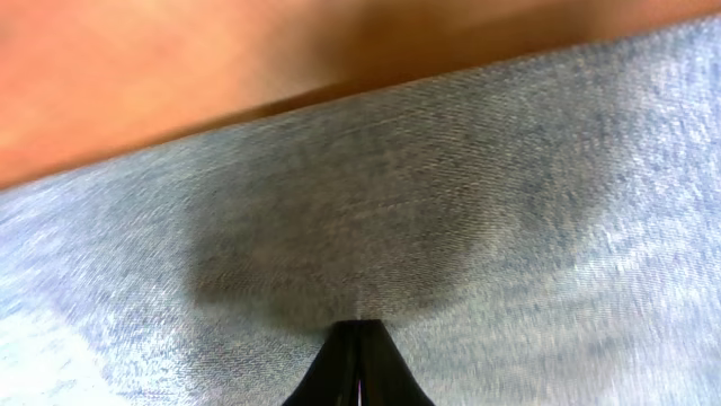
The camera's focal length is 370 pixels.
<question>Tell me the distance from the viewpoint to the spot at pixel 349,203. Roughly is fine. Tell me briefly.</question>
<answer>Maybe 0.08 meters.</answer>
<question>What distance separates the spot at pixel 709,185 from the camera? Roughly is fine. Tell me briefly.</question>
<answer>0.07 meters or so.</answer>
<question>How far do you reckon the spot at pixel 139,327 is from the spot at pixel 153,42? Roughly is fine. Tell me briefly.</question>
<answer>0.07 meters</answer>
<question>Next, the distance between the spot at pixel 79,250 and the spot at pixel 433,124. Roughly is fine. Tell me briefly.</question>
<answer>Straight line: 0.09 meters.</answer>
<question>What distance separates the spot at pixel 153,42 from the camera? Roughly is fine. Tell me briefly.</question>
<answer>Approximately 0.07 meters.</answer>
